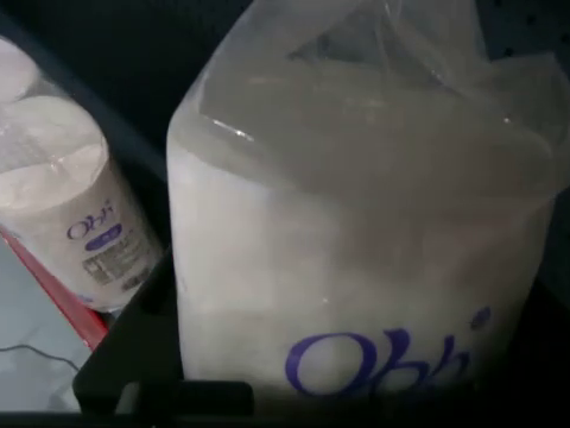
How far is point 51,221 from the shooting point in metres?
0.21

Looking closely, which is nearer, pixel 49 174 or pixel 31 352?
pixel 49 174

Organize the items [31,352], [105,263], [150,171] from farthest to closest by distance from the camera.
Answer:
[31,352]
[150,171]
[105,263]

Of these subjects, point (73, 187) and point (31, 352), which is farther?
point (31, 352)

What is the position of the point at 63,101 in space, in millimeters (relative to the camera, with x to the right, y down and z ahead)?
(-135, -69, 245)

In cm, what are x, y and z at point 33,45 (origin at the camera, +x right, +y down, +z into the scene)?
(-32.4, -21.7, 51.8)

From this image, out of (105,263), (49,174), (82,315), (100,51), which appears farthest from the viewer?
(100,51)

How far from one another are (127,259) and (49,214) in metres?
0.08

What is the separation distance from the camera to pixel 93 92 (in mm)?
483

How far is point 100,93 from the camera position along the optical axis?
18.99 inches

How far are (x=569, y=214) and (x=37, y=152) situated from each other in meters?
0.35

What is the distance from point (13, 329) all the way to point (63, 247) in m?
1.18

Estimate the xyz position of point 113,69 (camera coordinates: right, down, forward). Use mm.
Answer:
(-218, -184, 507)

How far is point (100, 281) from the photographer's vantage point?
0.28m

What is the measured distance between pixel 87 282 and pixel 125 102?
273 mm

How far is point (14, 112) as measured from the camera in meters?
0.22

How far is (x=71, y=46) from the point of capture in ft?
1.72

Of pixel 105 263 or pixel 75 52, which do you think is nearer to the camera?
pixel 105 263

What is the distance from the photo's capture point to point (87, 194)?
215 mm

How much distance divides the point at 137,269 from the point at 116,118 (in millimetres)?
237

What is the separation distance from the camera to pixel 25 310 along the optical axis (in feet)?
3.88

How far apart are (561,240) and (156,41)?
20.67 inches

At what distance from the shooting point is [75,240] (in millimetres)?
232
